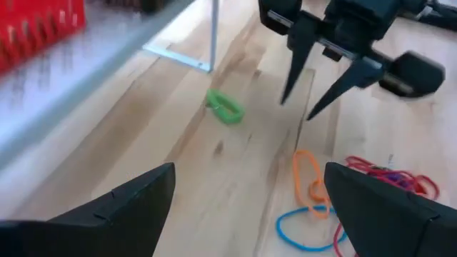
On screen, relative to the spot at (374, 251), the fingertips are higher.
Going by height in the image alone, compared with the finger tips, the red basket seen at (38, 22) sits higher.
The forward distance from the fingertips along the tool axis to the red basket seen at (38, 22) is 4.2cm.
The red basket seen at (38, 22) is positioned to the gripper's left.
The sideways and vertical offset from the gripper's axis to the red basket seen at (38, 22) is 11.6cm left and 6.8cm up.
